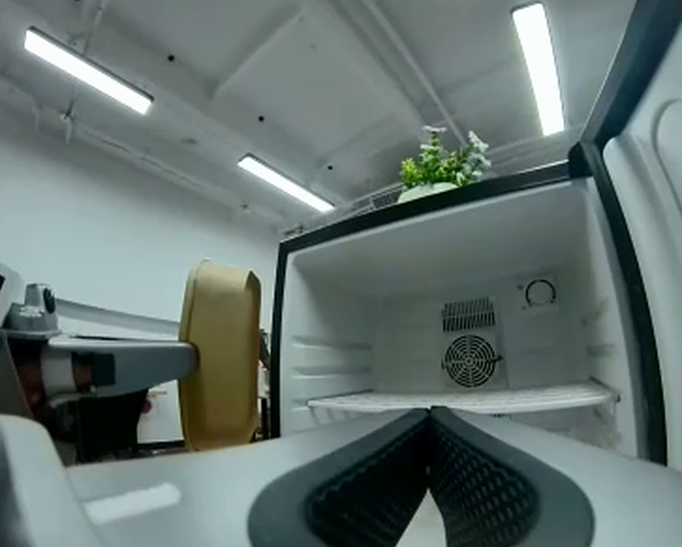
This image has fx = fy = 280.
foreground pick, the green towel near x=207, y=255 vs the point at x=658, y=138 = green towel not visible
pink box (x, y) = no pink box visible
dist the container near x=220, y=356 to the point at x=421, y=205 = 233 mm
